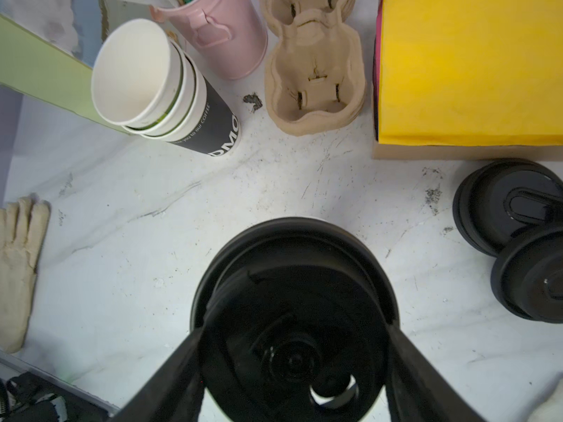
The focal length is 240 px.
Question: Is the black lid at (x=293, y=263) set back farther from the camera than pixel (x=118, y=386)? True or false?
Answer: false

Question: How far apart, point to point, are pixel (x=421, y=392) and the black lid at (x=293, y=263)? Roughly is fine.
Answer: approximately 0.05 m

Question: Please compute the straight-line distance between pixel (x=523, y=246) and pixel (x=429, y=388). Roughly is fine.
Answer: approximately 0.21 m

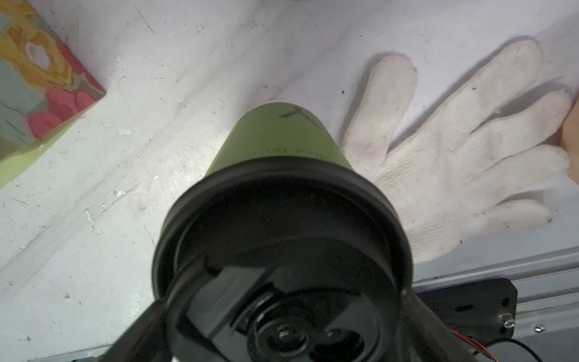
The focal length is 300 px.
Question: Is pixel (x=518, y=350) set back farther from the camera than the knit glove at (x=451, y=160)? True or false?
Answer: true

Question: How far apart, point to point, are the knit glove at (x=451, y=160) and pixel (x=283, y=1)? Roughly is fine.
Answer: approximately 0.15 m

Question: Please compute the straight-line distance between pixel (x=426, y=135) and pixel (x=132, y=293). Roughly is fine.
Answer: approximately 0.26 m

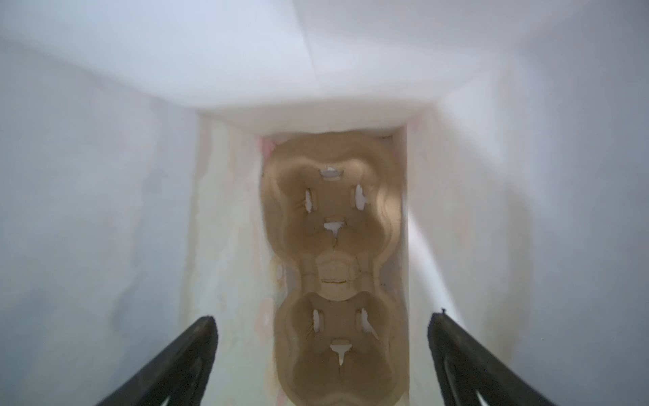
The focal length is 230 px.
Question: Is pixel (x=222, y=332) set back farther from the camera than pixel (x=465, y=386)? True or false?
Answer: true

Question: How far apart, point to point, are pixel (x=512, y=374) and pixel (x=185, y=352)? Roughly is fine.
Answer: approximately 0.10 m

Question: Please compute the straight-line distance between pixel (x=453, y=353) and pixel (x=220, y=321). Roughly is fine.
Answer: approximately 0.12 m

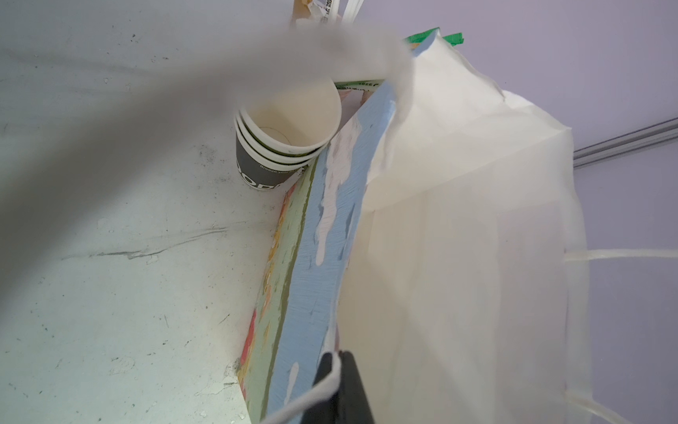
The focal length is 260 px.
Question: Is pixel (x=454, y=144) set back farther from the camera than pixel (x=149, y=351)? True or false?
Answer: false

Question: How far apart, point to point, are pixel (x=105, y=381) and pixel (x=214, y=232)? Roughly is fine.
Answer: approximately 0.16 m

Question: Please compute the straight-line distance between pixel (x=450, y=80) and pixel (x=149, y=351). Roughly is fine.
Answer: approximately 0.33 m

